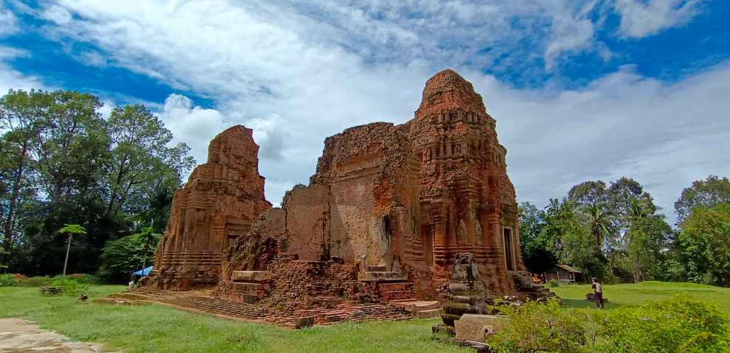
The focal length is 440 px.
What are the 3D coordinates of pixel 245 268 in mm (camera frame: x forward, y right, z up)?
(15181, -4135, -3175)

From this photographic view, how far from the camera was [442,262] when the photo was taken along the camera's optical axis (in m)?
17.4

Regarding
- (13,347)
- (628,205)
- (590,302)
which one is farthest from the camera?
(628,205)

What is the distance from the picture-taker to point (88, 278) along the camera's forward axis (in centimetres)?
3139

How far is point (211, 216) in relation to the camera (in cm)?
2076

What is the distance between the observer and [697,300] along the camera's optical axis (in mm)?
4675

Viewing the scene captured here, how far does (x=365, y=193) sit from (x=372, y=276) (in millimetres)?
4055

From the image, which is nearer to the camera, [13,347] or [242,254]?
[13,347]

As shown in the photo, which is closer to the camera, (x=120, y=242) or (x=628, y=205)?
(x=120, y=242)

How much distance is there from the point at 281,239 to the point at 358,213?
294cm

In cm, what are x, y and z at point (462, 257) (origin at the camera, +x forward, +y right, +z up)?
(995, 223, -185)

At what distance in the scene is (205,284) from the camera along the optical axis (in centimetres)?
1994

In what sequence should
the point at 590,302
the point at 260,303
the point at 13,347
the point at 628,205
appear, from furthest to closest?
the point at 628,205, the point at 590,302, the point at 260,303, the point at 13,347

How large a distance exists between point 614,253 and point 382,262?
122ft

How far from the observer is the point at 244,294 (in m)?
12.8

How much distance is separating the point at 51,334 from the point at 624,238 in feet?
145

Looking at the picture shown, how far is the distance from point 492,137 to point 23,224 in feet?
123

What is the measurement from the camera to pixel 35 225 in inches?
1370

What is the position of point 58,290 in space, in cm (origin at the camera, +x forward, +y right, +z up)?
(2220, -1551, -577)

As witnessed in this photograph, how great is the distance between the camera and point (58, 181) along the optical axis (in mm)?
36715

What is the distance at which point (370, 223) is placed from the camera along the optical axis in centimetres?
1567

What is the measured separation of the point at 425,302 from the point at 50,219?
33814mm

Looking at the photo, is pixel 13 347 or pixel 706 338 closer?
pixel 706 338
